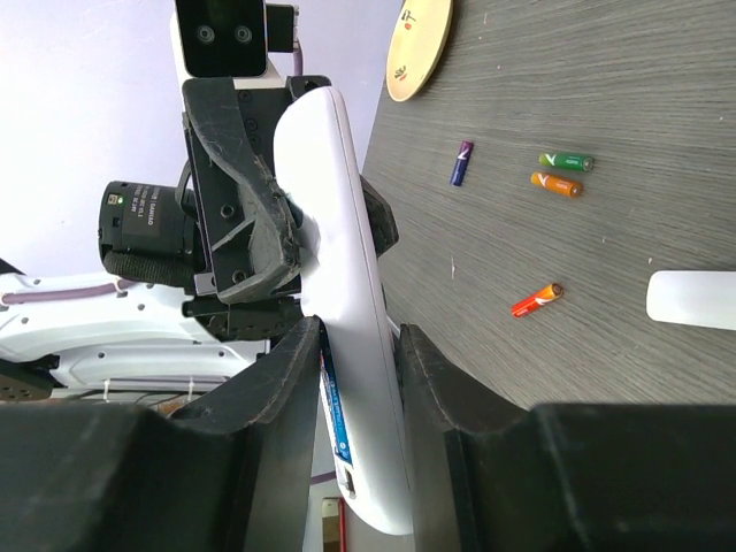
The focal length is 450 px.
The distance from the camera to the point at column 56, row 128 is fifty-nine centimetres.
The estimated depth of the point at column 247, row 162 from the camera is seventeen centimetres.
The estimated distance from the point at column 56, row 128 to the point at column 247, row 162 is fifty-nine centimetres.
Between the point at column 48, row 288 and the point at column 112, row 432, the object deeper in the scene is the point at column 48, row 288.
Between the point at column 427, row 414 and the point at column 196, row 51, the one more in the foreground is the point at column 427, row 414.
